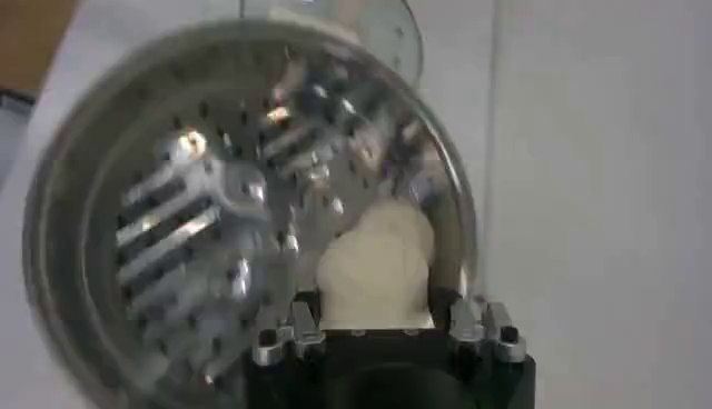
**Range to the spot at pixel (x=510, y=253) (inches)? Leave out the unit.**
20.5

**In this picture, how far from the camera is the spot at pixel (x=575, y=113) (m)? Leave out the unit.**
0.591

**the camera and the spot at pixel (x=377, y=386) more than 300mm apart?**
nope

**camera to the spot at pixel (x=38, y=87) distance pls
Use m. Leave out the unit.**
0.942

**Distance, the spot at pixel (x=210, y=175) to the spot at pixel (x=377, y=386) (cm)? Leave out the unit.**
24.1

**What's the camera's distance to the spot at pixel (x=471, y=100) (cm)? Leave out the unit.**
61.7

